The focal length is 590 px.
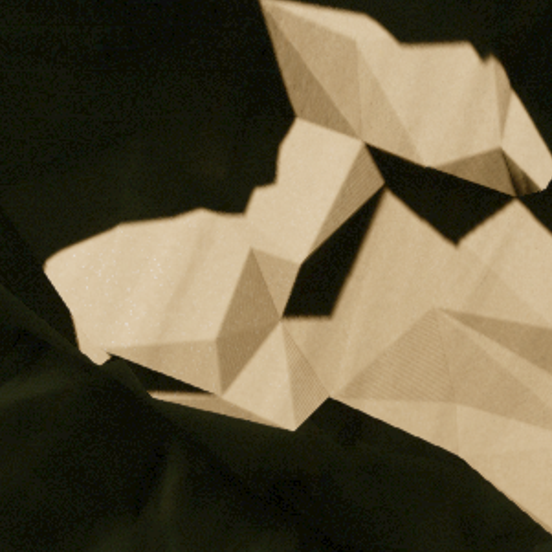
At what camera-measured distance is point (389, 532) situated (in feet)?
30.6

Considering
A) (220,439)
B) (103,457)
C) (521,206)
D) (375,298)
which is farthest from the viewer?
(103,457)

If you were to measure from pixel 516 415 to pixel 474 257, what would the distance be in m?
1.40

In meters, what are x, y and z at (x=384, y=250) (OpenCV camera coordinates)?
(0.82, -0.18, 4.29)

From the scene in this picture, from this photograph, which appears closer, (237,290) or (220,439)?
(237,290)

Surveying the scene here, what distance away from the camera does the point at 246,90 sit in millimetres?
4296

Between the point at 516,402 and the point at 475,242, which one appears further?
the point at 516,402

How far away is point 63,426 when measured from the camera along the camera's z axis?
9.70m

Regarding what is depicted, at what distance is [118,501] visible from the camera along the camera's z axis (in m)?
10.2

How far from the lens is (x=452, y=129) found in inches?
149

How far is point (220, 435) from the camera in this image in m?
9.41

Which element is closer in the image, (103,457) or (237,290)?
(237,290)

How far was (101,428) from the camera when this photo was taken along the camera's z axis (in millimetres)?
10001

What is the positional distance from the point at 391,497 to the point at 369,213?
663 centimetres

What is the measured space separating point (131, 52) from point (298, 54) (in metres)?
1.19

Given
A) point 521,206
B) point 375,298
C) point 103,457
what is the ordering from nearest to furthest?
point 521,206
point 375,298
point 103,457

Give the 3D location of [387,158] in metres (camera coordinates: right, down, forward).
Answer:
(0.79, -0.80, 4.04)

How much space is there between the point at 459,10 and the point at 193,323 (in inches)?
107

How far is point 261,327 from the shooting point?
174 inches

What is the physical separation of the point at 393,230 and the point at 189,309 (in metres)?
1.56

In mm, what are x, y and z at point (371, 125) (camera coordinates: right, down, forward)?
(658, -991, 3956)

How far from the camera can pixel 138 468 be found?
404 inches

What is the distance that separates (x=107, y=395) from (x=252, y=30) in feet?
24.0
